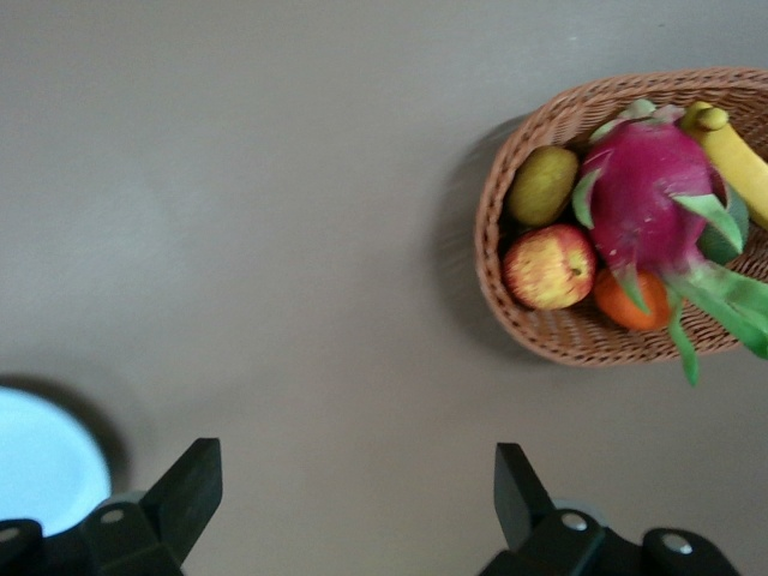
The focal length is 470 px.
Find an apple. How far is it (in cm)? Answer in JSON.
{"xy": [550, 263], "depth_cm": 36.9}
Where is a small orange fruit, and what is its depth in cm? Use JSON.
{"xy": [612, 300], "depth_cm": 41.0}
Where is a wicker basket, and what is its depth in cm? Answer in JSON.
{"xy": [577, 336], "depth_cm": 43.2}
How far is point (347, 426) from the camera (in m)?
0.47
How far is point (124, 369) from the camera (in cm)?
43.5
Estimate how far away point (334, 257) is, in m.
0.43
